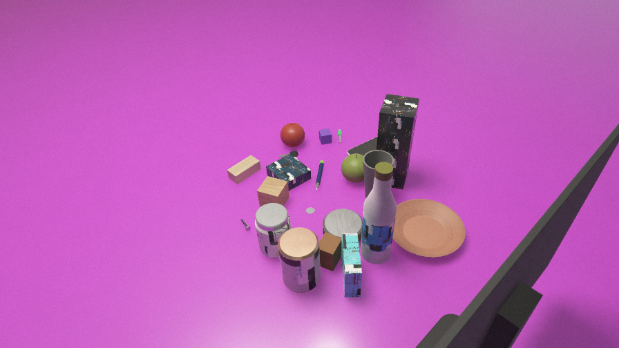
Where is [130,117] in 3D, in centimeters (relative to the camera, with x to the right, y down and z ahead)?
(-53.2, -16.8, 126.3)

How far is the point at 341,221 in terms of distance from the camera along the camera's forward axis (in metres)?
0.883

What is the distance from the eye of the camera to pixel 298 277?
2.511ft

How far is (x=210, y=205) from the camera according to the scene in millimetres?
983

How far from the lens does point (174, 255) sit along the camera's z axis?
88.1cm

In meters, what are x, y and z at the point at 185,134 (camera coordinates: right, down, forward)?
(-0.348, -0.111, 1.191)

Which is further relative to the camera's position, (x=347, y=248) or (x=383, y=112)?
(x=383, y=112)

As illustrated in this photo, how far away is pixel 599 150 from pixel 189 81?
3.965 ft

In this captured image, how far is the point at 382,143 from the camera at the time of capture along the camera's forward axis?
3.030 ft

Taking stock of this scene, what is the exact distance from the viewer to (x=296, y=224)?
929 millimetres

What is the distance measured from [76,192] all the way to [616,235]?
1.211 m

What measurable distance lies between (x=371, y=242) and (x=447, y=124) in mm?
526

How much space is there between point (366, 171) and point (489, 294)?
1.873 feet

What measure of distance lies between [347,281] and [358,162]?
31.3 cm

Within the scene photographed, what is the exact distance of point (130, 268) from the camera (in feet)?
2.828

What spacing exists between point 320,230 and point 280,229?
12.9cm

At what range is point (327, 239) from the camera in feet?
2.705

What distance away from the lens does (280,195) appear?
0.938 meters

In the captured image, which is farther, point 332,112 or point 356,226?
point 332,112

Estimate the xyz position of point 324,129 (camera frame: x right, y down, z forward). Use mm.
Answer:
(40, -119, 1132)

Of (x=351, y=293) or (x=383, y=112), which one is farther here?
(x=383, y=112)
